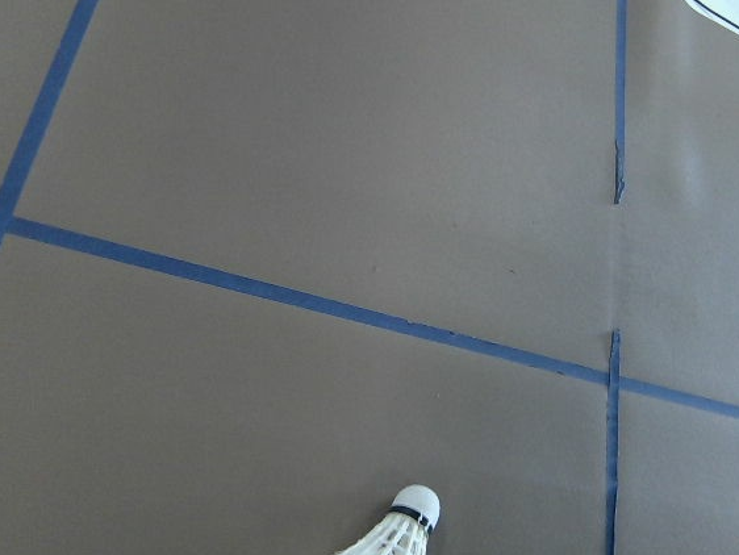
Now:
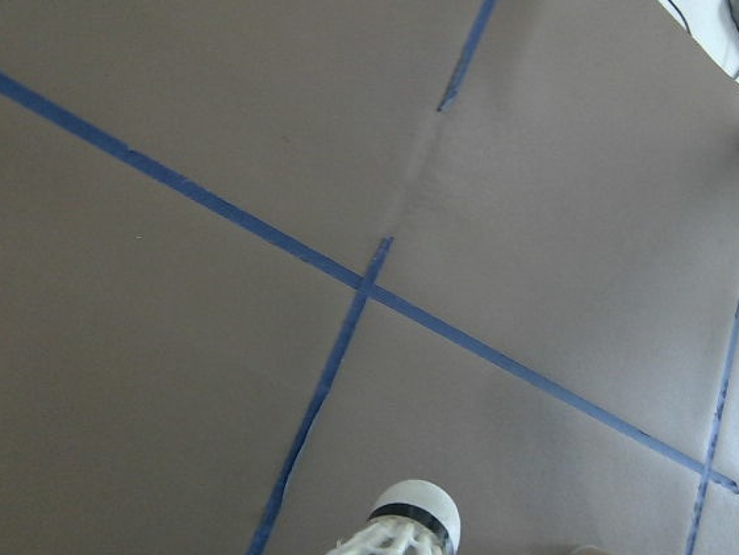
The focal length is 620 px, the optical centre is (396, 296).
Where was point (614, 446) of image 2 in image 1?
out of view
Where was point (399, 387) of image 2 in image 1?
[670, 460]
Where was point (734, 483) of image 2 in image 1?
out of view
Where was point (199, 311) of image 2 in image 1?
[500, 450]
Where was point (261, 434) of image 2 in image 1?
[579, 540]
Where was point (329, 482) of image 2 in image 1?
out of view
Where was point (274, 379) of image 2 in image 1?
[572, 488]
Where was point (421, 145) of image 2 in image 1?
[613, 241]
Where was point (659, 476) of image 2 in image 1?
out of view
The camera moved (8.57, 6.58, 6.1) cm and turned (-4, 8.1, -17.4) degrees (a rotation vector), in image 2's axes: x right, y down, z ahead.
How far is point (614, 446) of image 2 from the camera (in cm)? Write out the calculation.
Match in image 1: out of view, so can't triangulate
Depth ≈ 48.5 cm
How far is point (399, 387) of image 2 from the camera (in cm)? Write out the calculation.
Match in image 1: (670, 460)
Lens distortion: small
Without the rotation = (670, 460) rotated by (4, -8.1, 17.4) degrees = (518, 466)
Parallax in x = 518 − 399 = 119 px
Pixels from centre = 518 − 396 = 122 px
Depth = (focal length × move right − pixels from centre × move ahead) / parallax = (620 × 8.57 − 122 × 6.1) / 119 = (5313.4 − 744.2) / 119 = 4569.2 / 119 = 38.4 cm
